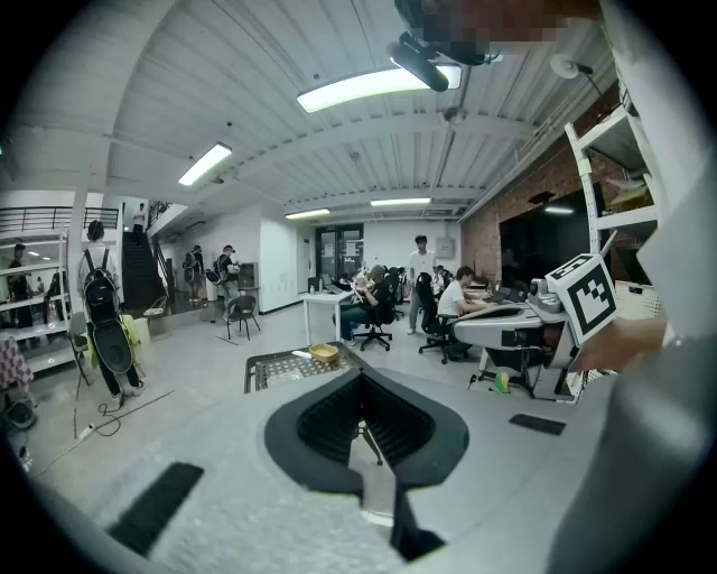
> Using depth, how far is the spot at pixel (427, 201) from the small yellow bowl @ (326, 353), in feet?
10.9
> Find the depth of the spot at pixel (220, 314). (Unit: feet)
11.3
